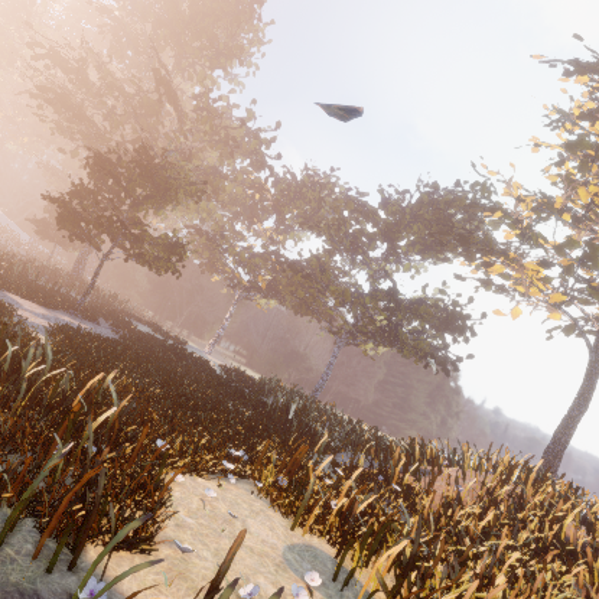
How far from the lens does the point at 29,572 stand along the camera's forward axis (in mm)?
3820

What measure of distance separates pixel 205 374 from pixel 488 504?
11.5 metres

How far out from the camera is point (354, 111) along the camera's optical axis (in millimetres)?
1946

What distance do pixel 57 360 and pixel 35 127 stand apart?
182 feet

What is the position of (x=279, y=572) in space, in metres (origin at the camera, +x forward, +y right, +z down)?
(6.22, -0.32, 3.67)

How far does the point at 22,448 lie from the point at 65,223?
17091 mm

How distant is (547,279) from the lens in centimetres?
2845

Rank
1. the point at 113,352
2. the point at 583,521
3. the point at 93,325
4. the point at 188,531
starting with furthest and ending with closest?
the point at 93,325 → the point at 583,521 → the point at 113,352 → the point at 188,531

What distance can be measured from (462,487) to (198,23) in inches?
1334

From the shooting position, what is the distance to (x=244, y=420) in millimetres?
13301

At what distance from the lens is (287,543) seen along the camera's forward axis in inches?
286

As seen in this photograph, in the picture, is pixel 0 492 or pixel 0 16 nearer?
pixel 0 492

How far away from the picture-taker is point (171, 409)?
11.1 metres

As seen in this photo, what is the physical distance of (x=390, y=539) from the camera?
30.9 ft

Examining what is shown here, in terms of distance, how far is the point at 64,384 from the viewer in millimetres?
7593

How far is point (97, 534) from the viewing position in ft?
15.3

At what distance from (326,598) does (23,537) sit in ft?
13.1

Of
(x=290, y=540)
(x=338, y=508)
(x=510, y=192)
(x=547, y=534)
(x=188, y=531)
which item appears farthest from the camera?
(x=510, y=192)

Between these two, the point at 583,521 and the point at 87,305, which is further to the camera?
the point at 87,305

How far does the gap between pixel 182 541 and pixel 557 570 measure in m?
8.79

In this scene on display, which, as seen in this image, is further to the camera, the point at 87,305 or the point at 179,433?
the point at 87,305

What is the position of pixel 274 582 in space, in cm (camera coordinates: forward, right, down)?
(589, -36, 361)

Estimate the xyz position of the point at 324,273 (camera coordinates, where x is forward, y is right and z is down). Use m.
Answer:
(32.63, 1.44, -1.81)
